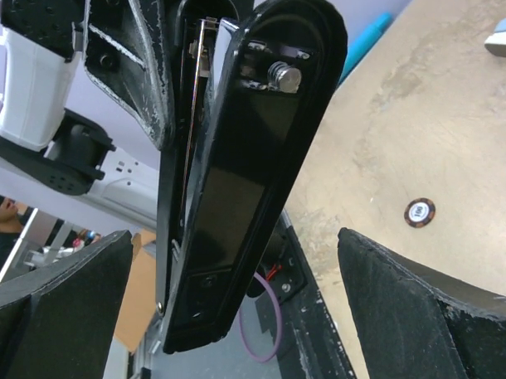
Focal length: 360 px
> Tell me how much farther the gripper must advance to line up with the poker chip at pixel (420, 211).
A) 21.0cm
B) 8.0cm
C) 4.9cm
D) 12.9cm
A
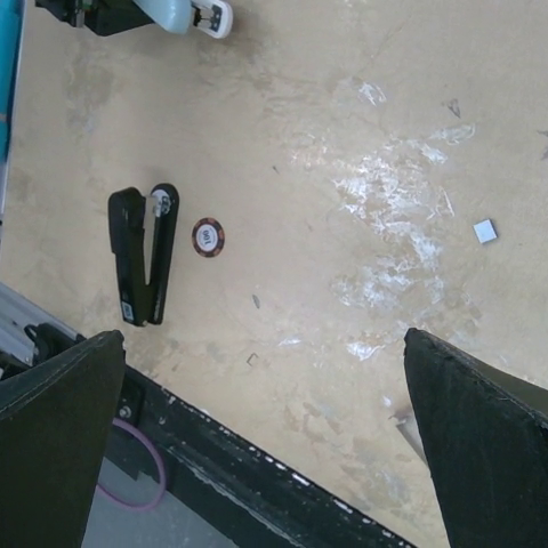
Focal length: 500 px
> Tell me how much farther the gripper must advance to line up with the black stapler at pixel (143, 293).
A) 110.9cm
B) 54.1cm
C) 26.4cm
C
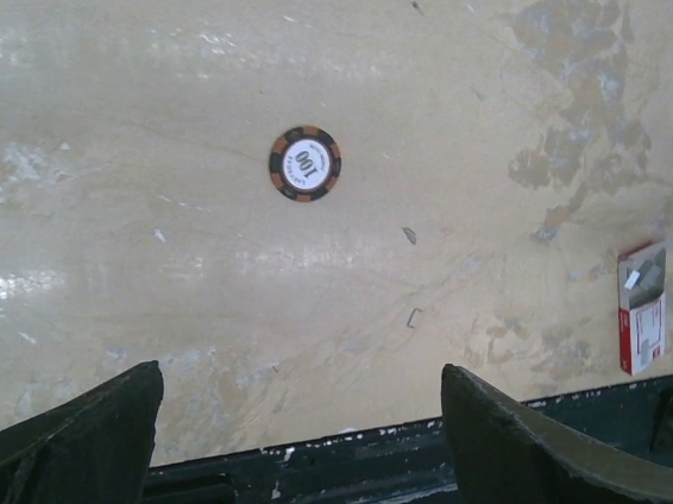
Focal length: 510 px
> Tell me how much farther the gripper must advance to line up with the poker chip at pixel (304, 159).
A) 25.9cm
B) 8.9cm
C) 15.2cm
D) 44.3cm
C
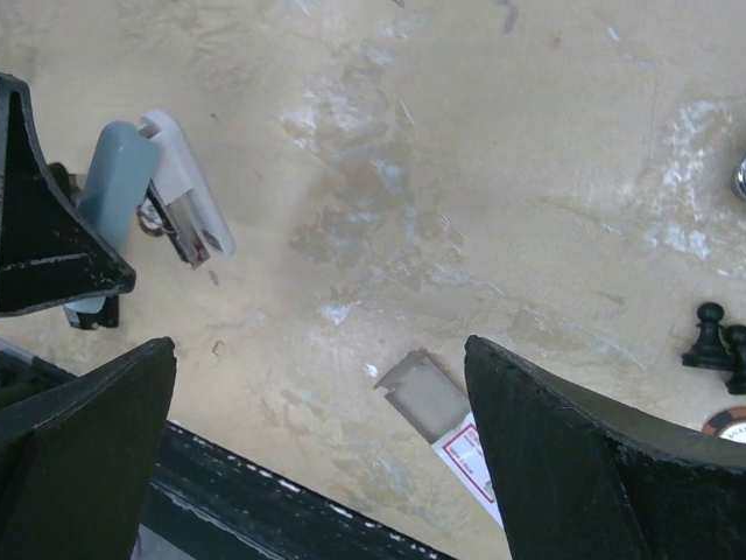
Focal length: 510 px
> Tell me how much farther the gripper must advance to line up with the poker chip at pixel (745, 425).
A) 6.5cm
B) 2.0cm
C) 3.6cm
C
